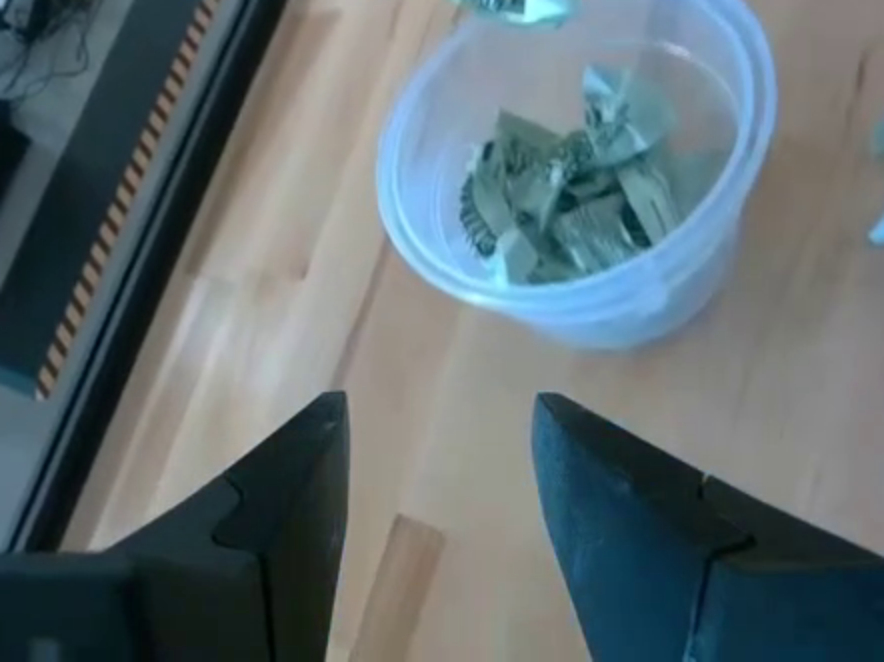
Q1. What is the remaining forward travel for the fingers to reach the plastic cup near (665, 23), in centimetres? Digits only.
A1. 9.7

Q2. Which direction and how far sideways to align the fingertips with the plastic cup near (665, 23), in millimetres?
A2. right: 67

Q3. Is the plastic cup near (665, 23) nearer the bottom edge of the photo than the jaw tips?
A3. no

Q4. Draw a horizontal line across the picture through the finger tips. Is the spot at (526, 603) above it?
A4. no

